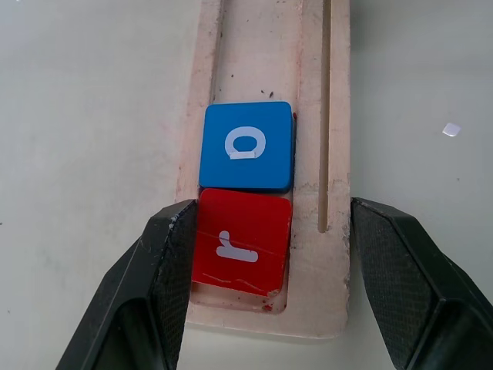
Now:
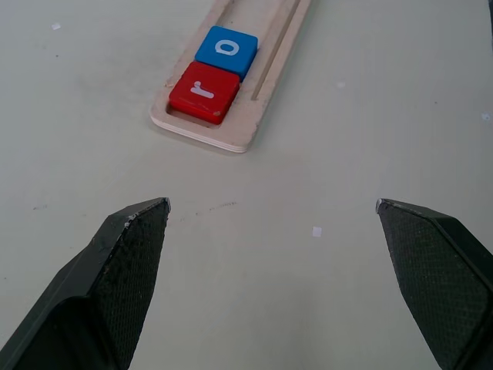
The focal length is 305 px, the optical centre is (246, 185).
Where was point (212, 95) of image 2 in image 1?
[255, 256]
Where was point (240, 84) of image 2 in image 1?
[290, 204]
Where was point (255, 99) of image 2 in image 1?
[326, 228]
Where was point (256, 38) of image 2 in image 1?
[287, 104]
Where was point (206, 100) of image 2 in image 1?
[248, 269]
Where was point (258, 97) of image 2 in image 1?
[330, 223]
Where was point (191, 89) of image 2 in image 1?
[218, 251]
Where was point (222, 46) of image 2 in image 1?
[236, 143]
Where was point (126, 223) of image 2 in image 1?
on the gripper
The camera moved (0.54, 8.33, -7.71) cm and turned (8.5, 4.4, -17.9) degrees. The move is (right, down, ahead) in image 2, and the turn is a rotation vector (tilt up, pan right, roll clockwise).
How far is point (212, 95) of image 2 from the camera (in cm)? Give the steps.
In image 1: (255, 256)
Lens distortion: small
With the camera's turn undone = (255, 256) rotated by (-8.5, -4.4, 17.9) degrees = (201, 301)
Shift in y = 301 - 95 = 206 px
Pixels from centre = 301 - 185 = 116 px
Depth = (focal length * move down - pixels from centre * move ahead) / shift = (305 * 8.33 - 116 * (-7.71)) / 206 = (2540.65 - (-894.36)) / 206 = 3435.01 / 206 = 16.7 cm
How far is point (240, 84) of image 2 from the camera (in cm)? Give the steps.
In image 1: (290, 204)
Lens distortion: small
With the camera's turn undone = (290, 204) rotated by (-8.5, -4.4, 17.9) degrees = (252, 258)
Shift in y = 258 - 84 = 174 px
Pixels from centre = 258 - 185 = 73 px
Depth = (focal length * move down - pixels from centre * move ahead) / shift = (305 * 8.33 - 73 * (-7.71)) / 174 = (2540.65 - (-562.83)) / 174 = 3103.48 / 174 = 17.8 cm
